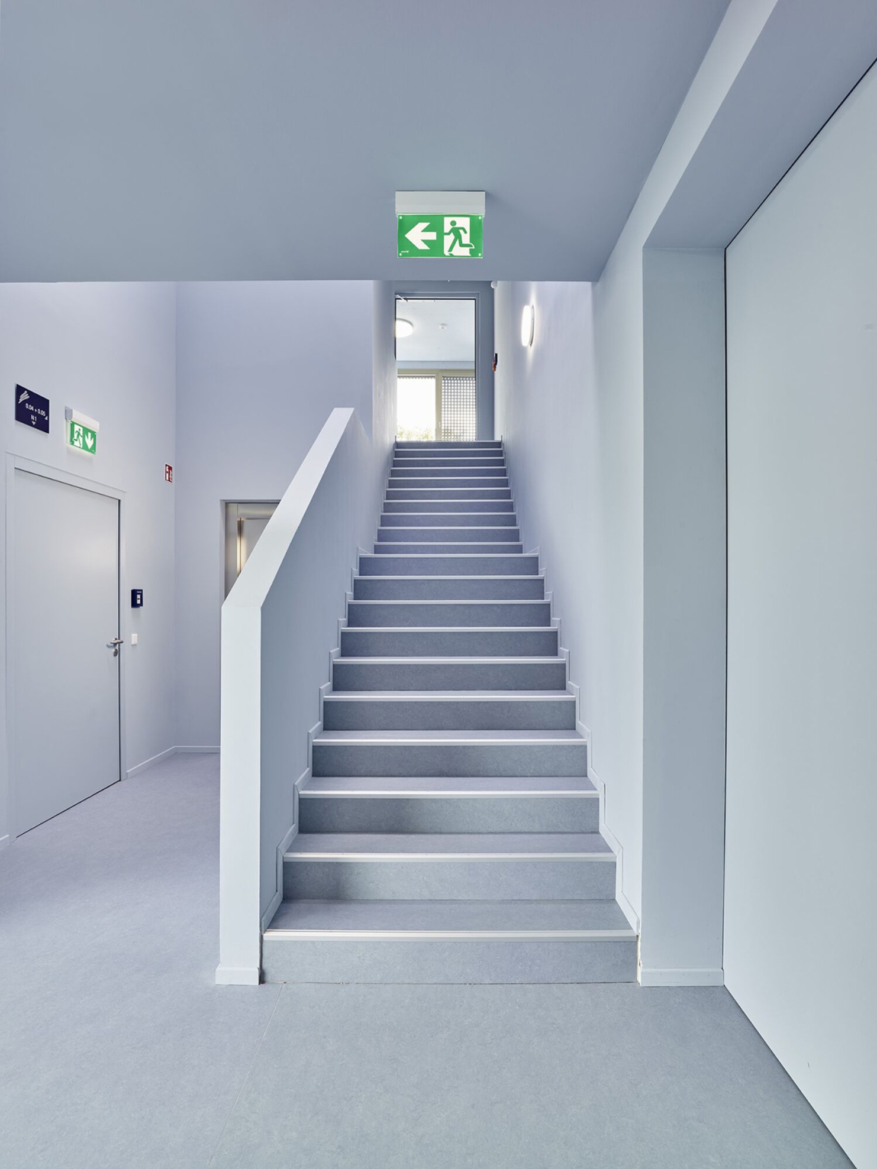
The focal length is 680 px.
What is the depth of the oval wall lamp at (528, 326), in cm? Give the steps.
Edges: (527, 304), (527, 347)
True size ≈ 32.5 cm
Apparent size = 347 − 304 = 43 px
Depth = focal length × true size ÷ apparent size = 680 × 32.5 ÷ 43 = 514.0 cm
